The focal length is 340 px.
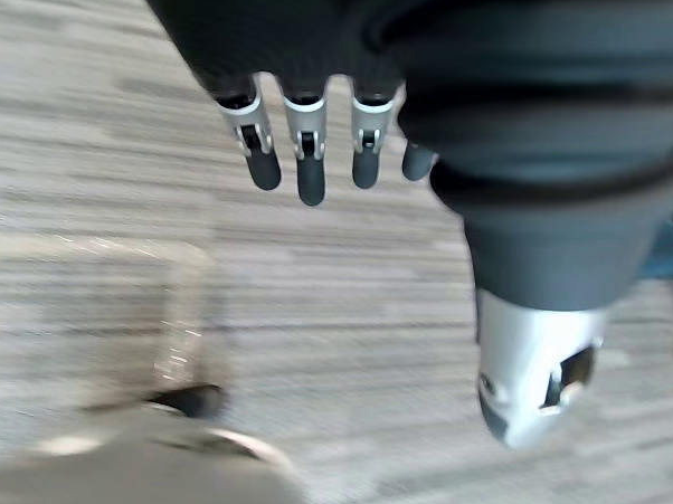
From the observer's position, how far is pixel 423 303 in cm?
65.5

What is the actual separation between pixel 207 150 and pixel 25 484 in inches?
20.53

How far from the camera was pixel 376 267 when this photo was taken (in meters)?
0.65

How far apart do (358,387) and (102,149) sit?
0.57m

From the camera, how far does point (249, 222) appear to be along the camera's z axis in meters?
0.59

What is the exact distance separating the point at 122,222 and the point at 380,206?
0.45 meters

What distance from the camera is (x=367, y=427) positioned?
562 millimetres

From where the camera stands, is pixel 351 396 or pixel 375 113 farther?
pixel 351 396

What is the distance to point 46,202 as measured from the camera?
51.3 cm

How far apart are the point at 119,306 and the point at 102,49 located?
45.4cm

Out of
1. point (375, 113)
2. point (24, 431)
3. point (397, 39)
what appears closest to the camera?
point (397, 39)

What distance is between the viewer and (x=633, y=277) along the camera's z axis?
4.9 cm

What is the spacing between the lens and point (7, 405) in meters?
0.44

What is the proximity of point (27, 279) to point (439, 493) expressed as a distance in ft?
2.36

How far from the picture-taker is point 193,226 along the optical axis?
0.56 m

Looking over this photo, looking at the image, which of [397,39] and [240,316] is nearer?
[397,39]

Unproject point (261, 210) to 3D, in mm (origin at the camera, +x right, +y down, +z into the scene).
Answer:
(-133, -74, 607)

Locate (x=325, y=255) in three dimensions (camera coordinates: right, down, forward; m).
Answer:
(-0.018, 0.006, 0.621)

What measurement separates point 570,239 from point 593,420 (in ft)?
2.99

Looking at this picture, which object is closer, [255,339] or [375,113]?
[375,113]

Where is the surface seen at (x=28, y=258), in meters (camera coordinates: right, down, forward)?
(-0.431, 0.010, 0.488)

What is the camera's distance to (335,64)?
0.07m

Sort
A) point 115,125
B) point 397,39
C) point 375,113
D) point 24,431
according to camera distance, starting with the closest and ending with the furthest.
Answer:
point 397,39 < point 375,113 < point 24,431 < point 115,125
